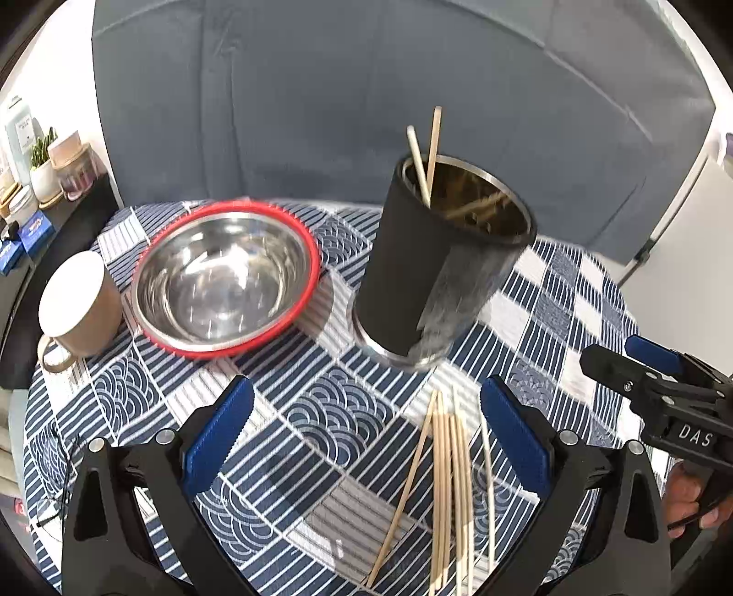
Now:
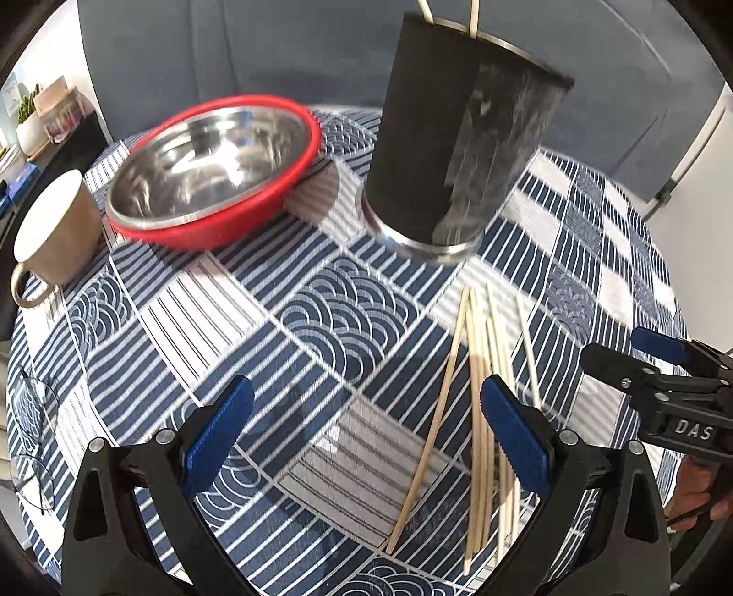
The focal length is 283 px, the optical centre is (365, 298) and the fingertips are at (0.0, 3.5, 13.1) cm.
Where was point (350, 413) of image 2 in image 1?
[340, 489]
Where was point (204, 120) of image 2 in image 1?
[216, 222]
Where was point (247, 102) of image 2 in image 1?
[255, 210]
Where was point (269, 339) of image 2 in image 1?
[277, 432]
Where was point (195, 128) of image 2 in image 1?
[208, 228]
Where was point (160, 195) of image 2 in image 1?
[177, 296]
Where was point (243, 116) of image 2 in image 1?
[252, 223]
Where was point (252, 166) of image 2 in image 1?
[259, 276]
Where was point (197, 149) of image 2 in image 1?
[209, 250]
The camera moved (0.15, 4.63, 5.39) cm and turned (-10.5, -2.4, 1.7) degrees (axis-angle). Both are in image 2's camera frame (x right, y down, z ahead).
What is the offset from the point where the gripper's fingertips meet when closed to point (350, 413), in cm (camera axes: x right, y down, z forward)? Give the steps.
Same point in image 1: (340, 489)
Lens distortion: too large to triangulate
Estimated depth ≈ 15.7 cm
Right of the camera ≈ -0.9 cm
Down from the camera ≈ 6.8 cm
From the fingertips = (right, down, depth) - fingertips = (-0.9, 6.8, 15.7) - (0.0, 3.5, 13.1) = (-0.9, 3.3, 2.6) cm
If I closed now, would that point be between the fingertips? no
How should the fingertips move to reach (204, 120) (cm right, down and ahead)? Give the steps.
Same point in image 1: (216, 222)
Lens distortion: too large to triangulate
Estimated depth ≈ 19.7 cm
Right of the camera ≈ -15.4 cm
Down from the camera ≈ -17.0 cm
From the fingertips = (right, down, depth) - fingertips = (-15.4, -17.0, 19.7) - (0.0, 3.5, 13.1) = (-15.4, -20.5, 6.6) cm
If I closed now, would that point be between the fingertips? no
